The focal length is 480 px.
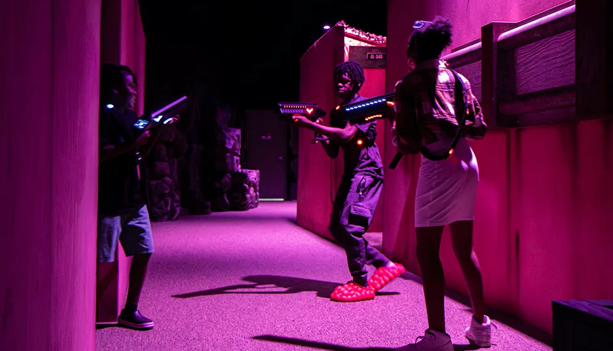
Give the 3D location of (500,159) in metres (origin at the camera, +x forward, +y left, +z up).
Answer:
(2.90, -1.16, 0.09)

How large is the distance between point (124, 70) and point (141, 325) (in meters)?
1.33

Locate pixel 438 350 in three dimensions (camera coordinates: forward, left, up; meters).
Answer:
(1.97, -0.53, -0.71)

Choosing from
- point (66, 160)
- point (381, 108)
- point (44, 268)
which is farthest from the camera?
point (381, 108)

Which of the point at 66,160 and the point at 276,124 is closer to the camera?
the point at 66,160

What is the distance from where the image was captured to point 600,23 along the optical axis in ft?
3.07

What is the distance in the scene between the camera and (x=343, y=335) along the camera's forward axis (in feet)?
7.95

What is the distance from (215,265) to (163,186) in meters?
4.56

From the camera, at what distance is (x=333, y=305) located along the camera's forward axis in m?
3.03

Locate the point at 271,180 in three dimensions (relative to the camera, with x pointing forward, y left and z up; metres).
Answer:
(14.74, 1.07, -0.14)

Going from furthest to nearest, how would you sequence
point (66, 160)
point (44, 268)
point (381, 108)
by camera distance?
point (381, 108)
point (66, 160)
point (44, 268)

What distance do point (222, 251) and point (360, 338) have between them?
2.99m

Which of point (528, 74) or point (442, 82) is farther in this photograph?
point (528, 74)

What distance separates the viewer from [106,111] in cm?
245

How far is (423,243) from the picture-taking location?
2.07 m

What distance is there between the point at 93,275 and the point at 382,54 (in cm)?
544

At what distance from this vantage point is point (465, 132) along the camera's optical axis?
210 centimetres

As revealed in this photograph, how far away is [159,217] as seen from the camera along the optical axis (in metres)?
8.36

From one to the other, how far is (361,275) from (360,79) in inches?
53.0

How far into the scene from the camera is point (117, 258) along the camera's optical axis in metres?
2.66

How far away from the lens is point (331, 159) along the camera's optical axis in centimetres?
581

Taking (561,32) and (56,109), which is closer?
(56,109)

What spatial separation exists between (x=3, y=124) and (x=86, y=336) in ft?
3.32
